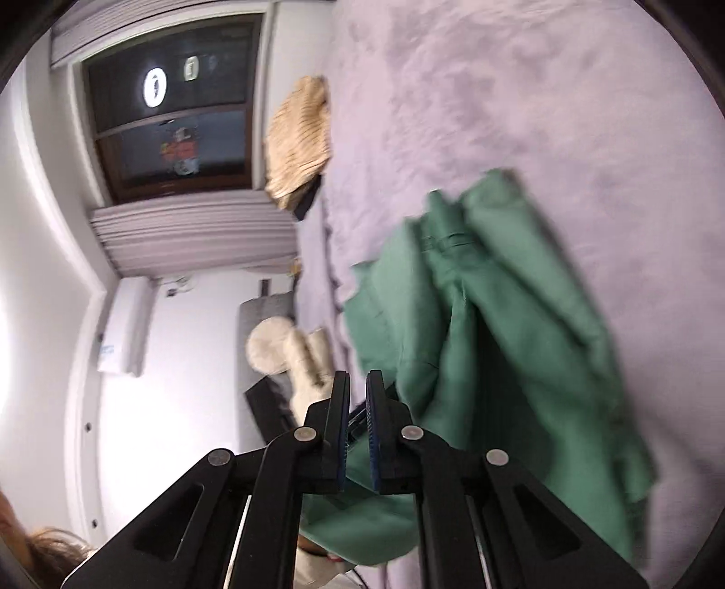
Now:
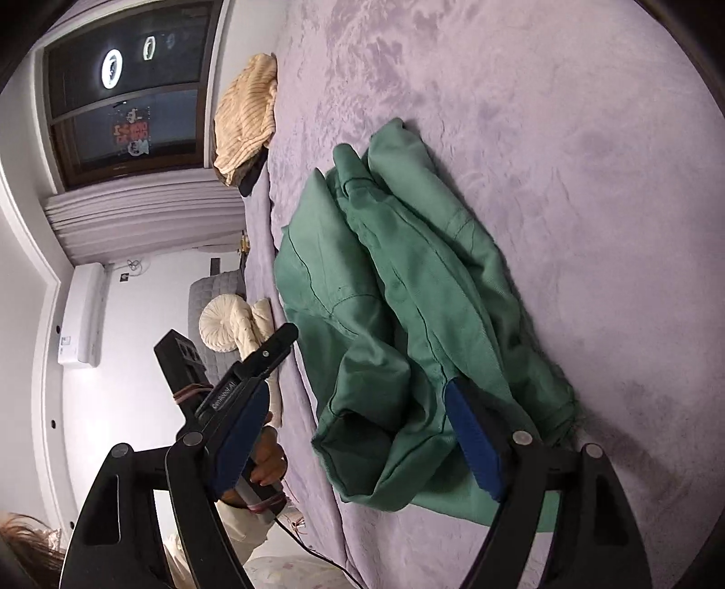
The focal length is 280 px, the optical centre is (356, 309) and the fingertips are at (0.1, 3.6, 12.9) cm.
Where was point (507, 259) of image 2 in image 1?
[618, 341]
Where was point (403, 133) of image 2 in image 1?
[508, 188]
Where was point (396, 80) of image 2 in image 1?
[488, 119]
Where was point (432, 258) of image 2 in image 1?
[547, 338]
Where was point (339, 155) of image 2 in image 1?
[435, 204]
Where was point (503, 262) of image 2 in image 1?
[614, 344]
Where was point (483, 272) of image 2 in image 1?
[592, 355]
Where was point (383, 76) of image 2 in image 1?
[470, 112]
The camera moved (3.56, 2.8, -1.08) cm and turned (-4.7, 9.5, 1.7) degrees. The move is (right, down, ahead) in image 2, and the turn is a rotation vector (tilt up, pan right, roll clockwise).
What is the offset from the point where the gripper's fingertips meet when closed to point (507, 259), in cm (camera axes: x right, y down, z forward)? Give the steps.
Same point in image 1: (618, 341)
Lens distortion: too large to triangulate
Depth by eye ≈ 11.7 cm
Right of the camera ≈ 7.1 cm
Down from the camera ≈ -2.4 cm
From the fingertips = (right, down, depth) - fingertips = (7.1, -2.4, 11.7) - (0.1, 3.6, 12.9) = (7.0, -6.0, -1.2) cm
Between the fingers? no
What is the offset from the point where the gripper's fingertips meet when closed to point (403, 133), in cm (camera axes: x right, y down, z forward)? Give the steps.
Same point in image 1: (508, 188)
Lens distortion: too large to triangulate
Depth by eye ≈ 16.0 cm
Right of the camera ≈ 3.2 cm
Down from the camera ≈ -11.9 cm
From the fingertips = (right, down, depth) - fingertips = (3.2, -11.9, 16.0) - (0.1, 3.6, 12.9) = (3.1, -15.5, 3.1) cm
Between the fingers? no
